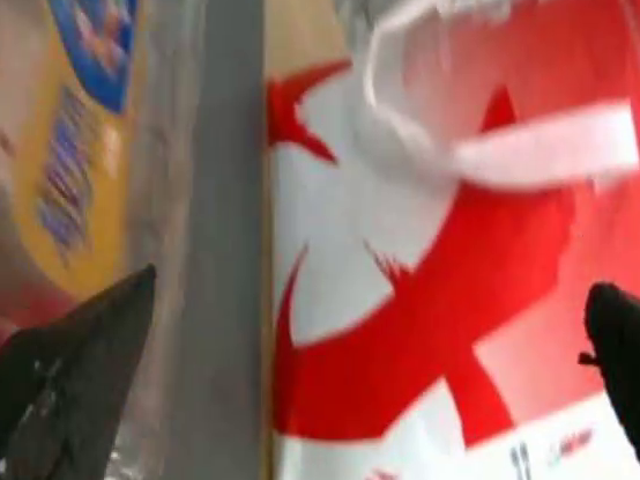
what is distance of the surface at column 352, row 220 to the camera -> around 36.5 centimetres
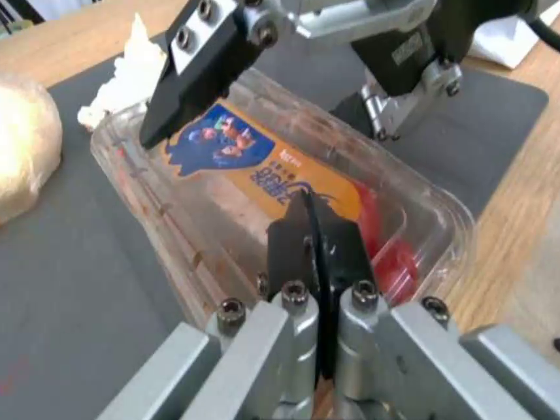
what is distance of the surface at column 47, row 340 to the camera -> around 15.5 centimetres
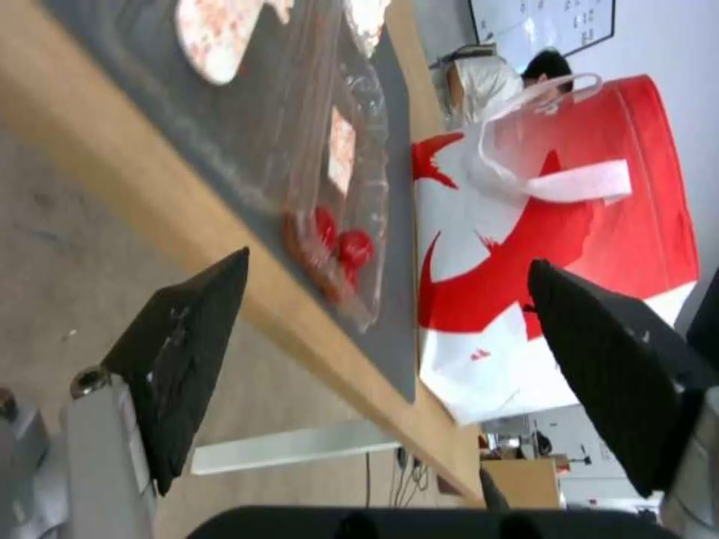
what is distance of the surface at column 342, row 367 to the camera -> around 27.7 centimetres
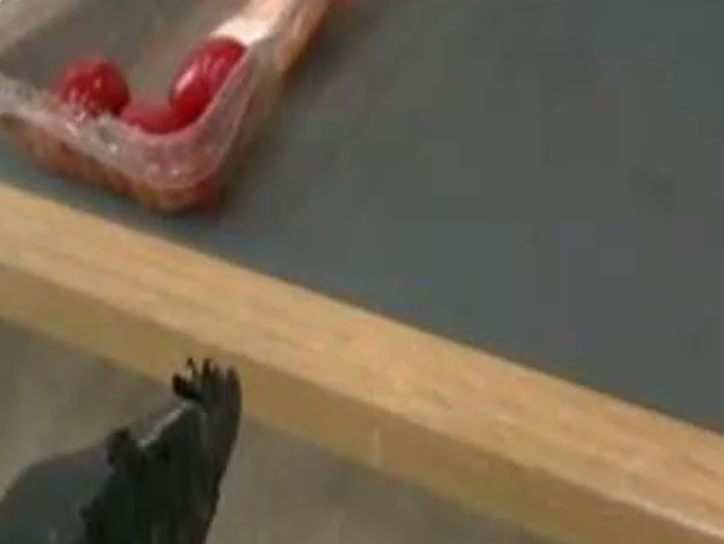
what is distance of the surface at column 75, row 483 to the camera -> around 9.5 centimetres
